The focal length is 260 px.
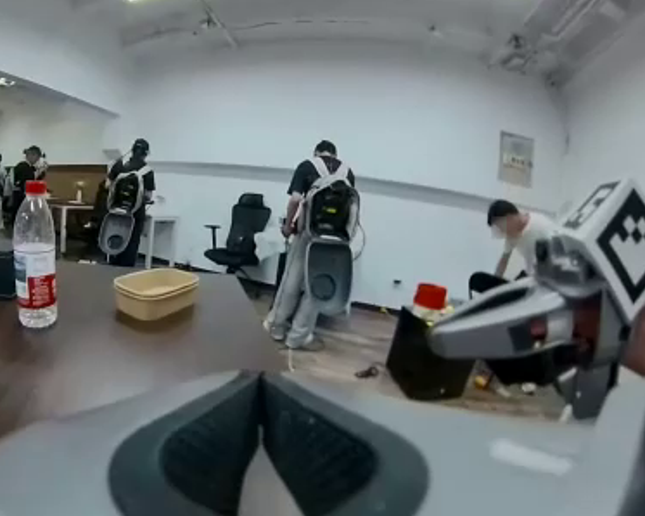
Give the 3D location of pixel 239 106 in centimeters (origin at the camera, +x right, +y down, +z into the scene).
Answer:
(-93.7, -186.2, 278.1)

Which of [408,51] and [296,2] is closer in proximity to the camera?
[296,2]

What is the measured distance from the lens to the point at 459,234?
2983mm

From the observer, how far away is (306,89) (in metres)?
2.731

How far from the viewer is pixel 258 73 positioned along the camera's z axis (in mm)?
2709

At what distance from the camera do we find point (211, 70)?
2.706m

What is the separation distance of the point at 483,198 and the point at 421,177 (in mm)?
792

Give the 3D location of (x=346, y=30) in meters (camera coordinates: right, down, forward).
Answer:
(0.414, -2.514, 2.411)

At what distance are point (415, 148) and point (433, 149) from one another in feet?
0.653

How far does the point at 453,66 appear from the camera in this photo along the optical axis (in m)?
2.623

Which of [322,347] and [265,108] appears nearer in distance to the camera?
[322,347]

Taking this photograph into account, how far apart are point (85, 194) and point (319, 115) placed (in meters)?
3.869

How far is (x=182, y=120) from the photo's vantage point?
9.257 ft

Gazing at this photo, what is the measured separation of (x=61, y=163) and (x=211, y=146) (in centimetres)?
302.3

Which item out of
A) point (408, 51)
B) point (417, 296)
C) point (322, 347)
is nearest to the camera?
point (417, 296)

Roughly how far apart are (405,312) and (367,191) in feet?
5.191

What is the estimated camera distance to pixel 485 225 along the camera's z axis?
2956 mm

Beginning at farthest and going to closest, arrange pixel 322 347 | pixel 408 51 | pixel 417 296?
pixel 408 51 > pixel 322 347 > pixel 417 296

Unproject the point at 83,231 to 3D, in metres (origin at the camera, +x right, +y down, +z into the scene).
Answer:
(-3.522, -0.374, 2.859)

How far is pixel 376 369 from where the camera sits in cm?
189.2

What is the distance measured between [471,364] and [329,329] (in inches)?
46.73

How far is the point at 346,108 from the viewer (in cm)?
275.7

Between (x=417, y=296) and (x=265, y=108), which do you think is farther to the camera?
(x=265, y=108)
